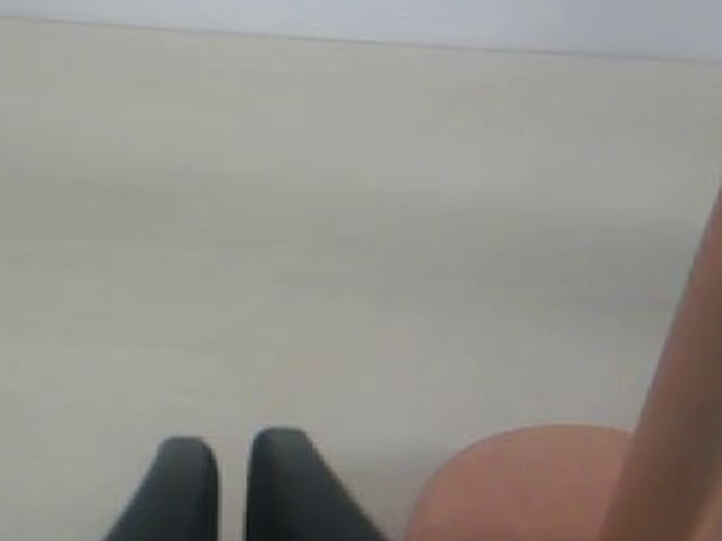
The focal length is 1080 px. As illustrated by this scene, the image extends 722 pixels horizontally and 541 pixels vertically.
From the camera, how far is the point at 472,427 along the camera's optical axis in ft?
1.298

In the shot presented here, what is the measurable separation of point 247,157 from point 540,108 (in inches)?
6.96

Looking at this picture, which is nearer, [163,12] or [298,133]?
[298,133]

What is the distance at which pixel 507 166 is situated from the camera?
563mm

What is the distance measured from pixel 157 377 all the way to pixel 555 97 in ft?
1.086

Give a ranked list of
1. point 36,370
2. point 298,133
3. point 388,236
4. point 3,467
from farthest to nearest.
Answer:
point 298,133 > point 388,236 > point 36,370 > point 3,467

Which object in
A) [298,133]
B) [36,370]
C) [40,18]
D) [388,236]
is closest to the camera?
[36,370]

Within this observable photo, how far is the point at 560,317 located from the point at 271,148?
180 millimetres

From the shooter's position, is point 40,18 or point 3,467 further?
point 40,18

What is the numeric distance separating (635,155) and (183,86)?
9.67 inches

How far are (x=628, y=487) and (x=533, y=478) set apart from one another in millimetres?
63

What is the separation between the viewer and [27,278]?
1.449 feet

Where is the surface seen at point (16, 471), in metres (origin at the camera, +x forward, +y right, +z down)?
(0.352, -0.115, 0.068)

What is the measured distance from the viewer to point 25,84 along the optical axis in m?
0.593

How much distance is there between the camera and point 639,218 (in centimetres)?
53.2

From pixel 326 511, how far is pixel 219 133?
1.580ft

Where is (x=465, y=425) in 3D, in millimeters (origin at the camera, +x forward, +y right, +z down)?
(396, 37, 56)

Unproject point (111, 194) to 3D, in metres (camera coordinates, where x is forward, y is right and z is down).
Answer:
(0.504, -0.118, -0.036)

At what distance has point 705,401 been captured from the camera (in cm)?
25.0

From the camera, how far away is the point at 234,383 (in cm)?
40.1

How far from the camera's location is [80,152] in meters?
0.533

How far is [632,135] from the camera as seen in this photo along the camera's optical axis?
1.982ft
